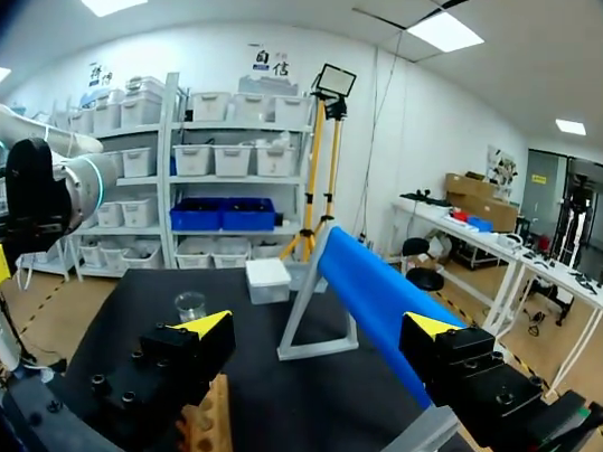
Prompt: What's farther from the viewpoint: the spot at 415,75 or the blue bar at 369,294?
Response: spot at 415,75

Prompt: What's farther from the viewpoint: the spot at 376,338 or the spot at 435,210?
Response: spot at 435,210

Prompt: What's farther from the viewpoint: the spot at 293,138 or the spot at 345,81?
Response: spot at 293,138

